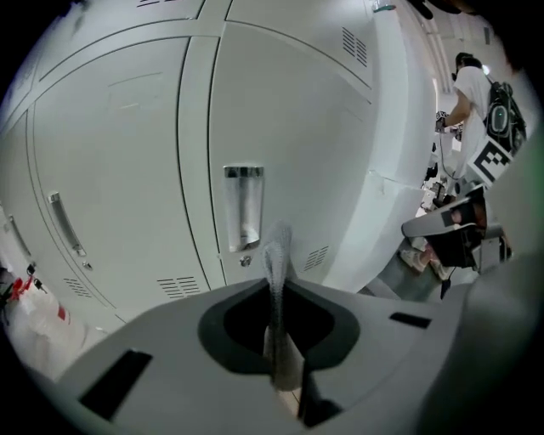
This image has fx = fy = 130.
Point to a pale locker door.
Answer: (x=289, y=118)
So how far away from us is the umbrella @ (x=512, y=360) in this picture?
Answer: no umbrella in this image
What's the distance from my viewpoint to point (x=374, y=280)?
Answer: 0.544 m
